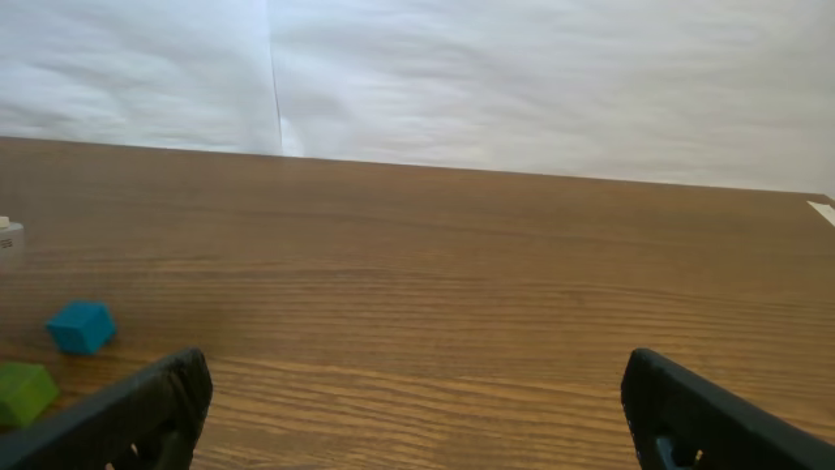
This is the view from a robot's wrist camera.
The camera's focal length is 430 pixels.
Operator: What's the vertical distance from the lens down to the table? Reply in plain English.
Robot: The camera is 25.2cm above the table.
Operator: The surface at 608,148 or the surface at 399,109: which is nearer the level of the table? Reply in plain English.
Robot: Of the surface at 608,148 and the surface at 399,109, the surface at 608,148 is lower.
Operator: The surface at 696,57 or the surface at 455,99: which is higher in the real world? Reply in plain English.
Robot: Of the surface at 696,57 and the surface at 455,99, the surface at 696,57 is higher.
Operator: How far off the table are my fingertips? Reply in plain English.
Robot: The tool tip's height over the table is 17.3cm.
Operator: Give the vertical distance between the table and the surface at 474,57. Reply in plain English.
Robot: Relative to the table, the height of the surface at 474,57 is 15.5cm.
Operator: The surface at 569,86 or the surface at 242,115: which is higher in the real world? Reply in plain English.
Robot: Of the surface at 569,86 and the surface at 242,115, the surface at 569,86 is higher.
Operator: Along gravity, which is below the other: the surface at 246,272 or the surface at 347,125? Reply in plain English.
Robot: Of the surface at 246,272 and the surface at 347,125, the surface at 246,272 is lower.
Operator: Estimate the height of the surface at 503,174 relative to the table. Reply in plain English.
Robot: Measured up from the table, the surface at 503,174 is at 0.0cm.
